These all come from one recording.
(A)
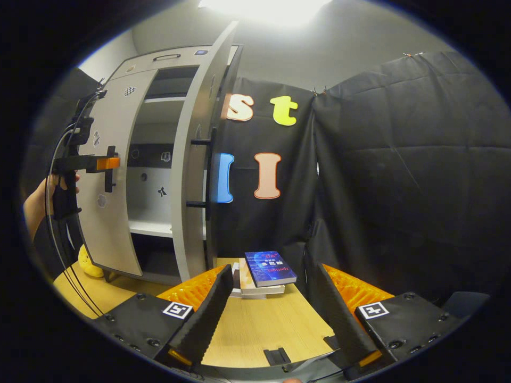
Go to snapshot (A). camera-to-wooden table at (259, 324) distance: 0.46 m
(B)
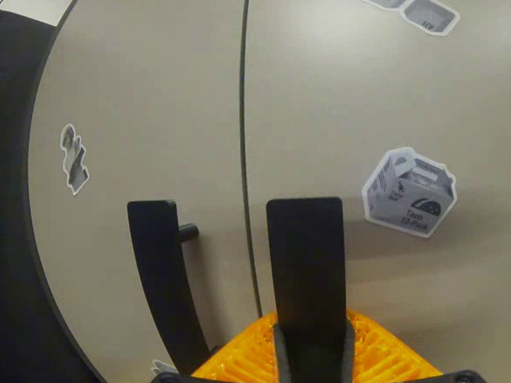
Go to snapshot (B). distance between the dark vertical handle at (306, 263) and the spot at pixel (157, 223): 0.07 m
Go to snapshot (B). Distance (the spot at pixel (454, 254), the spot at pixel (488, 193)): 0.04 m
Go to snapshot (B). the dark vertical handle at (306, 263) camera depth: 0.10 m
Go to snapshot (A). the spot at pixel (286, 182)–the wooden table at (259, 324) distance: 0.95 m
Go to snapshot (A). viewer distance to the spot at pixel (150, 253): 0.65 m
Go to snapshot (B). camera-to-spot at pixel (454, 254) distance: 0.11 m
